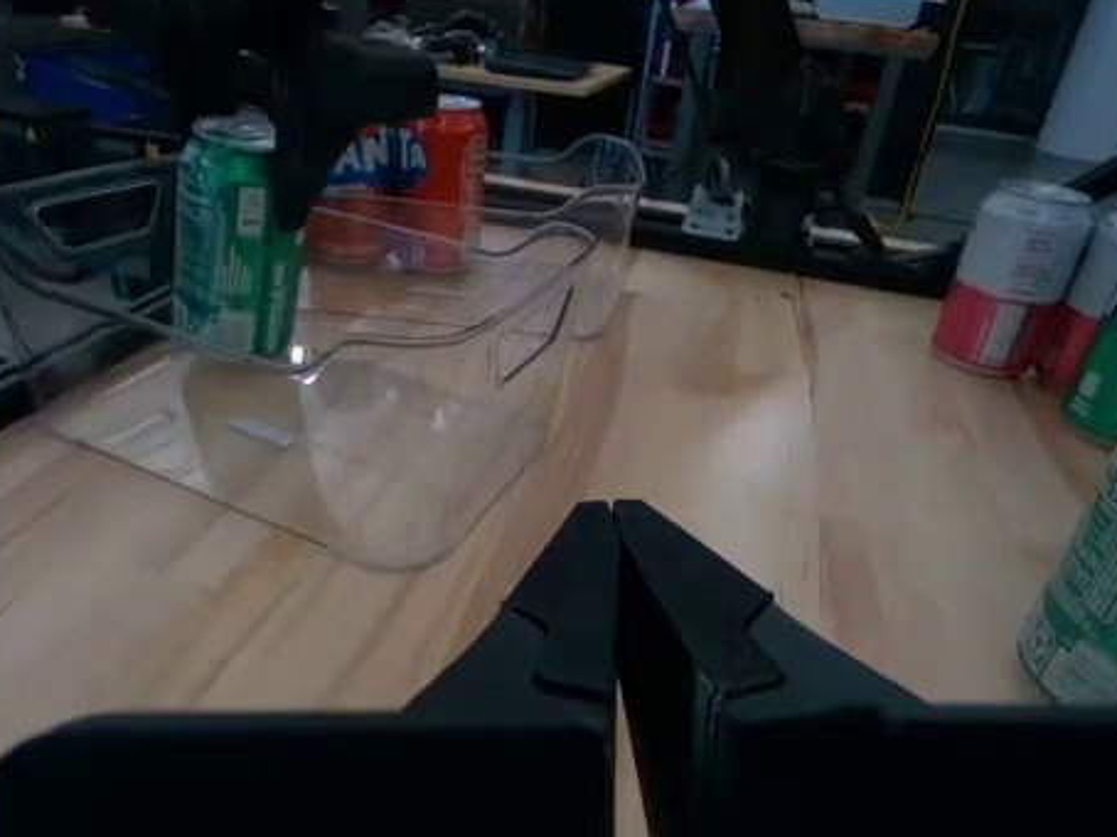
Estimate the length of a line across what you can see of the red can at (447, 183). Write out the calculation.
True size ≈ 6.0 cm
Endpoints: (402, 180), (483, 186)
Size in the image = √((483 − 402)² + (186 − 180)²) = 81 px
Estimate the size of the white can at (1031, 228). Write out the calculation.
True size ≈ 7.7 cm
Endpoints: (1006, 298), (1049, 182)
Size in the image = √((1049 − 1006)² + (298 − 182)²) = 124 px
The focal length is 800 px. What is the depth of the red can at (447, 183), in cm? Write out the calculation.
Depth = focal length × true size ÷ size in the image = 800 × 6.0 ÷ 81 = 59.3 cm
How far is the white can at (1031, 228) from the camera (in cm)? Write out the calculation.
Depth = focal length × true size ÷ size in the image = 800 × 7.7 ÷ 124 = 49.7 cm
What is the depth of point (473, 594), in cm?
31.5
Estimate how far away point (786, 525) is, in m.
0.375
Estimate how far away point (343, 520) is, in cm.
34.8
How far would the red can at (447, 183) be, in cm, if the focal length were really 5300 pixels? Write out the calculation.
Depth = focal length × true size ÷ size in the image = 5300 × 6.0 ÷ 81 = 392.6 cm
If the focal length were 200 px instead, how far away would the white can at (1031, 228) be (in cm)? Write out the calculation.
Depth = focal length × true size ÷ size in the image = 200 × 7.7 ÷ 124 = 12.4 cm
